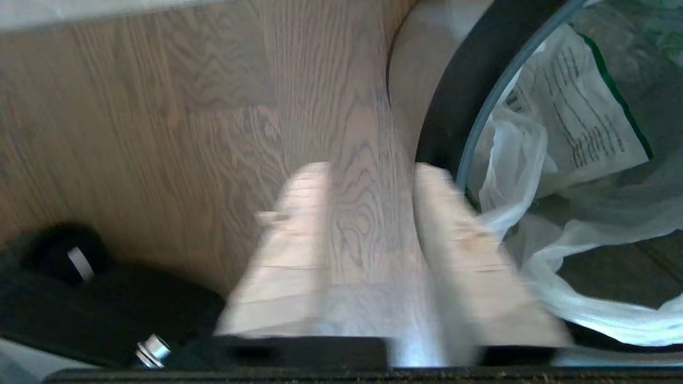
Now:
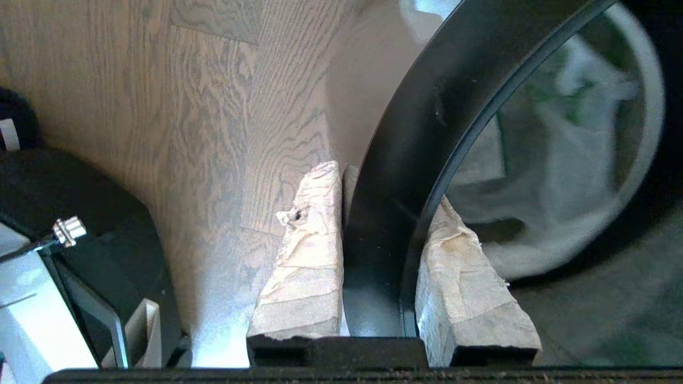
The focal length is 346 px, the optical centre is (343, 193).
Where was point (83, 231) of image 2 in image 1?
[165, 349]
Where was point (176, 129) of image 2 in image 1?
[224, 210]
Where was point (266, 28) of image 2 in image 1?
[279, 83]
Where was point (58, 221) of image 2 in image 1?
[139, 344]
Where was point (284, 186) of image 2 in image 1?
[346, 234]
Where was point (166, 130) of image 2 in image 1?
[215, 214]
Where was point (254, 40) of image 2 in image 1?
[271, 99]
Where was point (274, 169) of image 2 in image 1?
[330, 219]
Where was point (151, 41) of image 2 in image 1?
[176, 135]
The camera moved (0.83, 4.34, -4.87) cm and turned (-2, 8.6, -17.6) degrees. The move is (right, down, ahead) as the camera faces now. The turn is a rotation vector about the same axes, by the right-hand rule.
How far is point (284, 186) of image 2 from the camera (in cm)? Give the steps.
Same point in image 1: (346, 234)
Lens distortion: small
With the camera's turn undone = (346, 234) rotated by (2, -8.6, 17.6) degrees = (284, 213)
Disparity in y = 213 - 186 = 27 px
Pixels from centre = 213 - 193 = 20 px
Depth = (focal length · move down - pixels from centre · move ahead) / disparity = (346 · 4.34 - 20 · (-4.87)) / 27 = (1501.64 - (-97.4)) / 27 = 1599.04 / 27 = 59.2 cm
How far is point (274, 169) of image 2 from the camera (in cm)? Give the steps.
Same point in image 1: (330, 219)
Lens distortion: small
With the camera's turn undone = (330, 219) rotated by (2, -8.6, 17.6) degrees = (273, 194)
Disparity in y = 194 - 169 = 25 px
Pixels from centre = 194 - 193 = 1 px
Depth = (focal length · move down - pixels from centre · move ahead) / disparity = (346 · 4.34 - 1 · (-4.87)) / 25 = (1501.64 - (-4.87)) / 25 = 1506.51 / 25 = 60.3 cm
